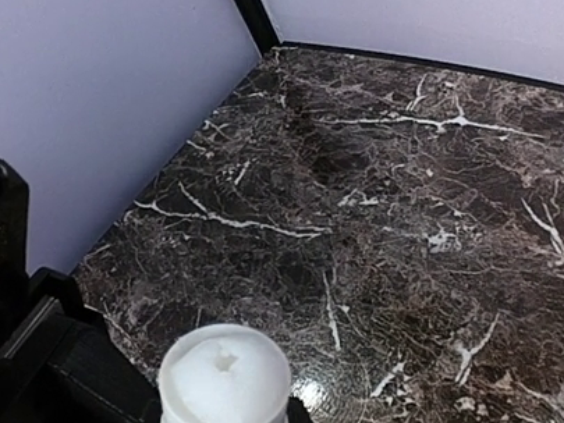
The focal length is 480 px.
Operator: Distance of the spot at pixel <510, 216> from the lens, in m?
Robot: Approximately 0.433 metres.
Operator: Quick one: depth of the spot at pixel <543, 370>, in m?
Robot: About 0.338 metres.
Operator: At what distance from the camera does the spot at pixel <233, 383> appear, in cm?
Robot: Estimated at 6.8 centimetres.
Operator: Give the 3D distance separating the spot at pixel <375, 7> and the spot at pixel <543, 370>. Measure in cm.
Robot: 50.0 centimetres
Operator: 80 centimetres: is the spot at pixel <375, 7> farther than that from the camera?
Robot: no
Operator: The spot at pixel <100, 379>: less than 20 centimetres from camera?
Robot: yes
